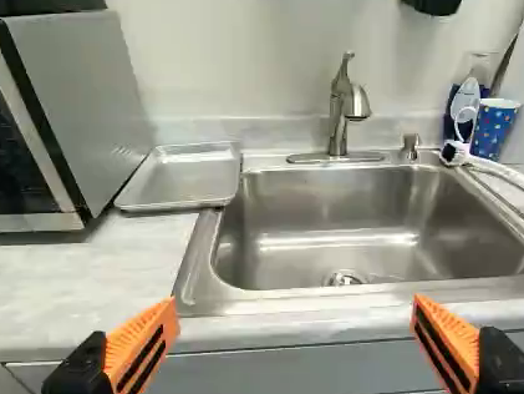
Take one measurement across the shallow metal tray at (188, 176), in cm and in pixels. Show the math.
Physical size ≈ 23.7 cm
Opposite edges: (130, 179), (239, 174)
Size in the image = √((239 - 130)² + (179 - 174)²) = 109 px
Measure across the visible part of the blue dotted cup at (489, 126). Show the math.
Physical size ≈ 7.5 cm
Opposite edges: (476, 123), (509, 131)
Size in the image = √((509 - 476)² + (131 - 123)²) = 34 px
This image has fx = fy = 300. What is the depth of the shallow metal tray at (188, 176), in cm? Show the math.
Depth = focal length × physical size / size in the image = 300 × 23.7 / 109 = 65.2 cm
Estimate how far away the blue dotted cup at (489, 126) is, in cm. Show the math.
Depth = focal length × physical size / size in the image = 300 × 7.5 / 34 = 66.2 cm
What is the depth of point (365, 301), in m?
0.404
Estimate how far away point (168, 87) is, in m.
0.737
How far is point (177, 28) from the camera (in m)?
0.667
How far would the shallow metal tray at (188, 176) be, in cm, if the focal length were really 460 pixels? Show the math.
Depth = focal length × physical size / size in the image = 460 × 23.7 / 109 = 100.0 cm
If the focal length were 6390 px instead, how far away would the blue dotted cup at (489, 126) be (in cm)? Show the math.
Depth = focal length × physical size / size in the image = 6390 × 7.5 / 34 = 1409.6 cm
